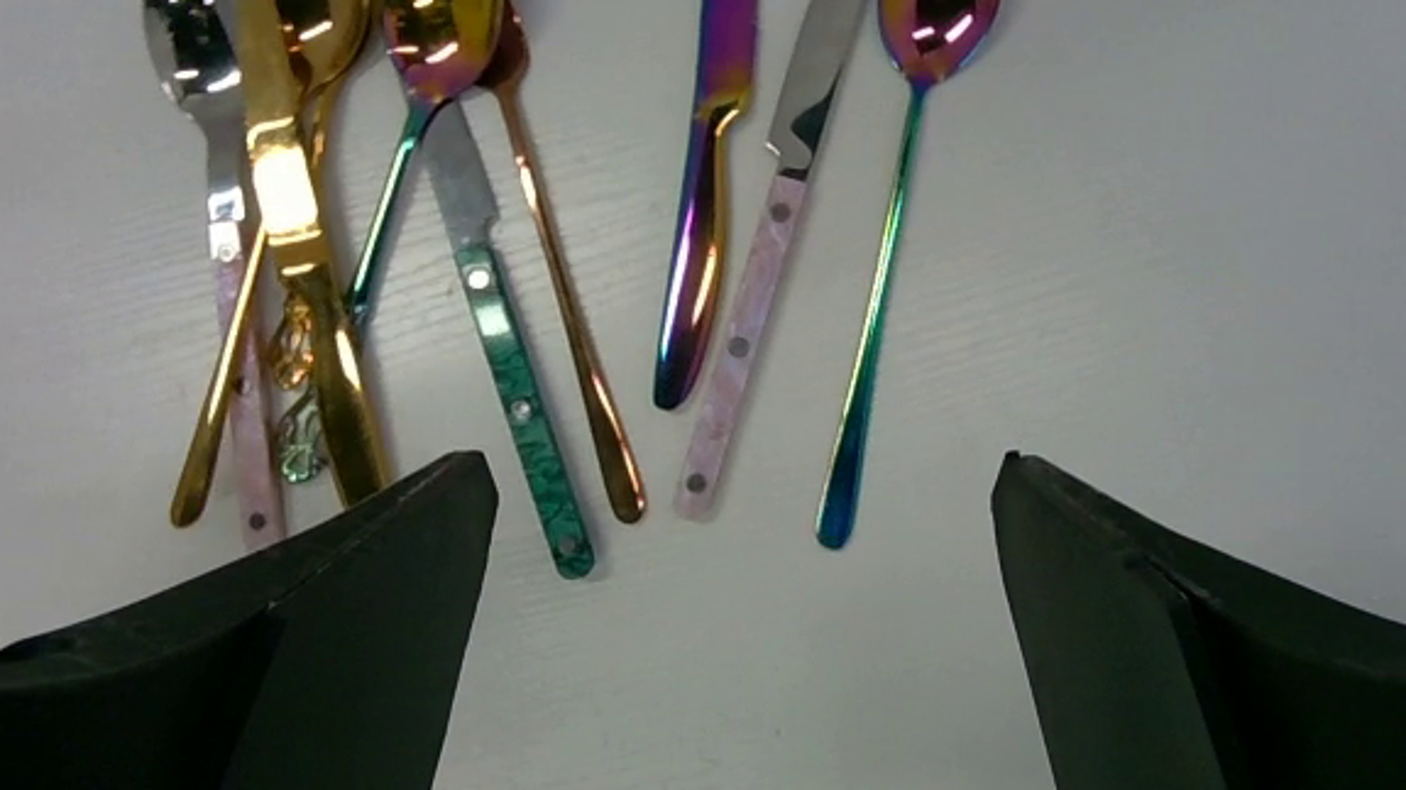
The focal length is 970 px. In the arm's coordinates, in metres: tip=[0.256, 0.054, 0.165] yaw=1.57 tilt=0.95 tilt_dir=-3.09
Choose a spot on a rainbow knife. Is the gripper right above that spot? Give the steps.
Rainbow knife: pixel (727, 37)
Where the gripper would land: (784, 454)
Error right in the picture: about -0.018 m
Error up in the picture: about 0.138 m
Picture right, in the arm's axes = (cos(yaw), sin(yaw)) = (cos(1.57), sin(1.57)) = (0.001, 1.000)
Picture up, in the arm's axes = (-sin(yaw), cos(yaw)) = (-1.000, 0.001)
Move = error right * picture right + error up * picture up = -0.018 * (0.001, 1.000) + 0.138 * (-1.000, 0.001) = (-0.138, -0.018) m
Goal = tip + move = (0.256, 0.054) + (-0.138, -0.018) = (0.118, 0.036) m
Length of the move = sqrt((-0.138)^2 + (-0.018)^2) = 0.139 m
Lined up (within 0.02 m)? 0.139 >= 0.02, so no
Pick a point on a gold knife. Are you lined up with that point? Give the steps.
Gold knife: pixel (282, 174)
Where the gripper would land: (784, 454)
Error right in the picture: about -0.167 m
Error up in the picture: about 0.094 m
Picture right, in the arm's axes = (cos(yaw), sin(yaw)) = (cos(1.57), sin(1.57)) = (0.001, 1.000)
Picture up, in the arm's axes = (-sin(yaw), cos(yaw)) = (-1.000, 0.001)
Move = error right * picture right + error up * picture up = -0.167 * (0.001, 1.000) + 0.094 * (-1.000, 0.001) = (-0.094, -0.167) m
Goal = tip + move = (0.256, 0.054) + (-0.094, -0.167) = (0.162, -0.113) m
Length of the move = sqrt((-0.094)^2 + (-0.167)^2) = 0.192 m
Lined up (within 0.02 m)? 0.192 >= 0.02, so no
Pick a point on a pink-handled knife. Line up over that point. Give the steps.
Pink-handled knife: pixel (835, 13)
Where the gripper would land: (784, 454)
Error right in the picture: about 0.018 m
Error up in the picture: about 0.146 m
Picture right, in the arm's axes = (cos(yaw), sin(yaw)) = (cos(1.57), sin(1.57)) = (0.001, 1.000)
Picture up, in the arm's axes = (-sin(yaw), cos(yaw)) = (-1.000, 0.001)
Move = error right * picture right + error up * picture up = 0.018 * (0.001, 1.000) + 0.146 * (-1.000, 0.001) = (-0.146, 0.018) m
Goal = tip + move = (0.256, 0.054) + (-0.146, 0.018) = (0.110, 0.072) m
Length of the move = sqrt((-0.146)^2 + 0.018^2) = 0.147 m
Lined up to begin with (within 0.02 m)? 0.147 >= 0.02, so no
